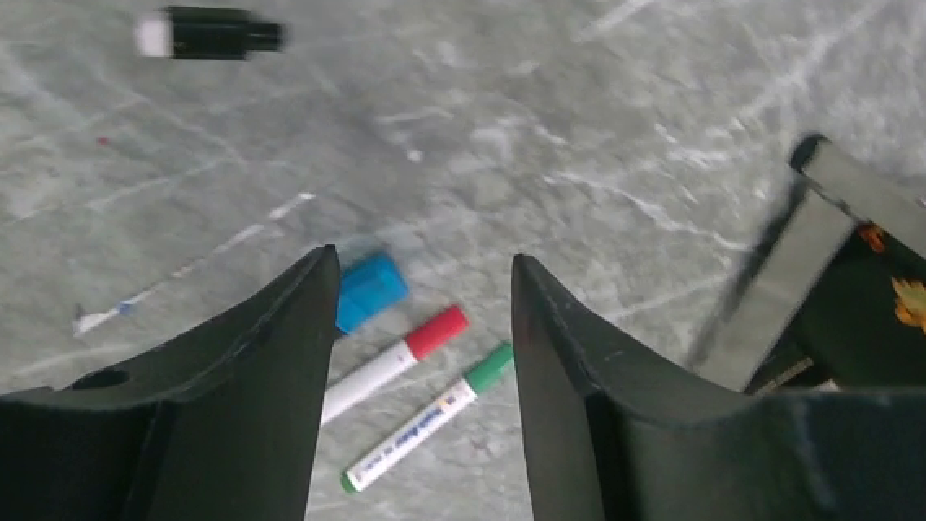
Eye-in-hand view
Q: Give the 3D distance separating the thick black-barrelled marker at (168, 33) and the blue cap at (375, 285).
1: 9 inches
2: 5 inches
A: 2
Q: Depth reading at the thick black-barrelled marker at (168, 33)?
1: 31 inches
2: 15 inches
3: 65 inches
4: 7 inches
A: 4
Q: Would the thick black-barrelled marker at (168, 33) make it through a 1 inch-wide passage?
1: No
2: Yes
A: 2
